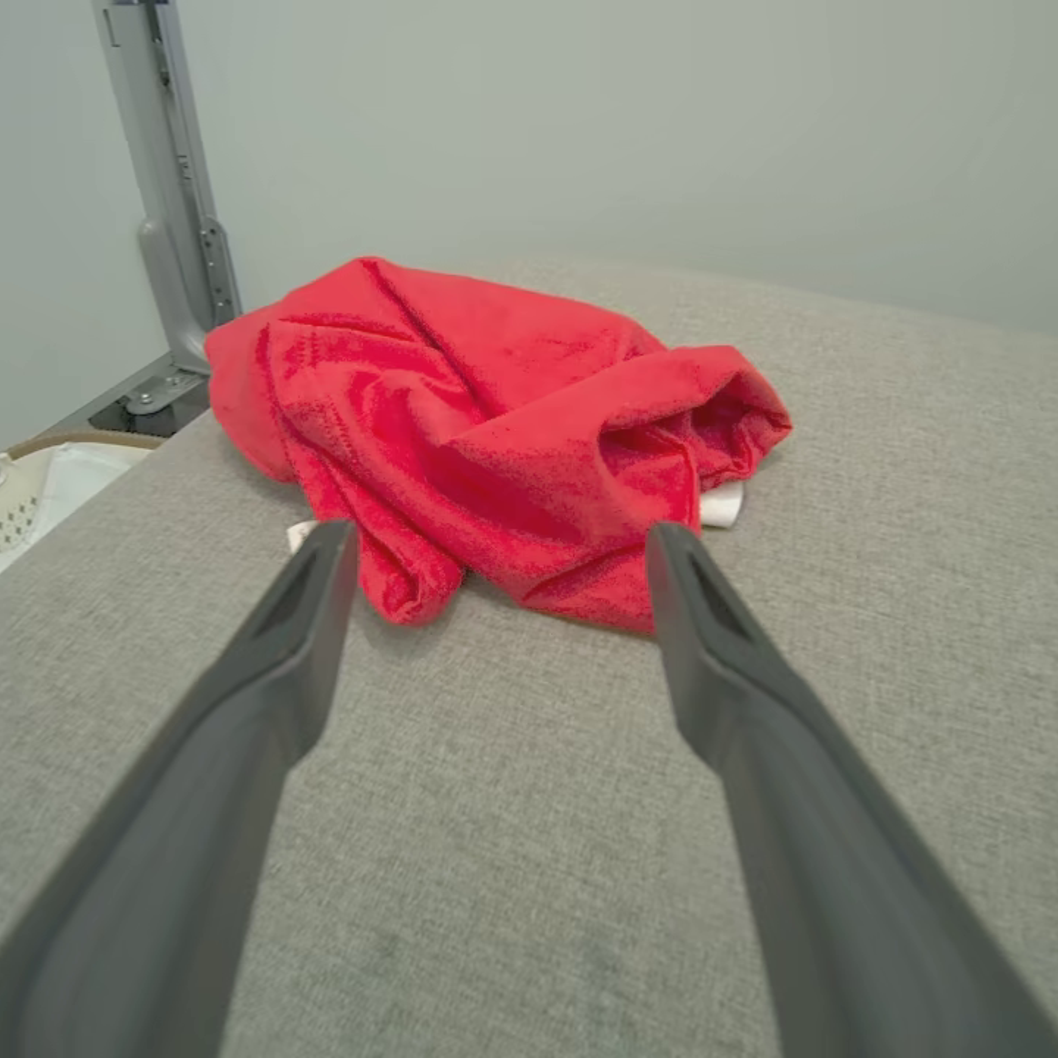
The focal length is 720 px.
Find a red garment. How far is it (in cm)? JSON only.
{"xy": [575, 420], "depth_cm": 21.2}
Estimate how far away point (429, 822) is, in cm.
18.2
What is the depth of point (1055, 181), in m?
0.583
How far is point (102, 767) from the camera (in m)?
0.196
